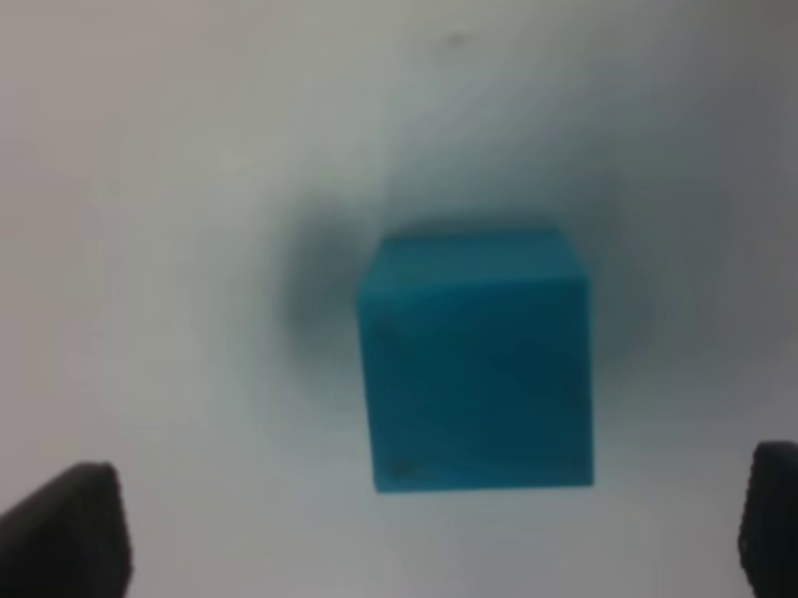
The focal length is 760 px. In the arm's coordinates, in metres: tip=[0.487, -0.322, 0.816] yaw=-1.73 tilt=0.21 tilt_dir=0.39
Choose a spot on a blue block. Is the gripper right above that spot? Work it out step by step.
Blue block: at (475, 320)
Going straight down, the gripper lands at: (421, 457)
Gap right in the picture ≈ 0.008 m
Gap up in the picture ≈ 0.024 m
Picture right, in the arm's axes = (cos(yaw), sin(yaw)) = (cos(-1.73), sin(-1.73)) = (-0.159, -0.987)
Picture up, in the arm's axes = (-sin(yaw), cos(yaw)) = (0.987, -0.159)
Move = gap right × picture right + gap up × picture up = 0.008 × (-0.159, -0.987) + 0.024 × (0.987, -0.159) = (0.022, -0.012) m
Target = tip + move = (0.487, -0.322) + (0.022, -0.012) = (0.509, -0.334) m
Distance to move = √(0.022² + (-0.012)²) = 0.025 m
Lined up (within 0.02 m)? 0.025 ≥ 0.02, so no
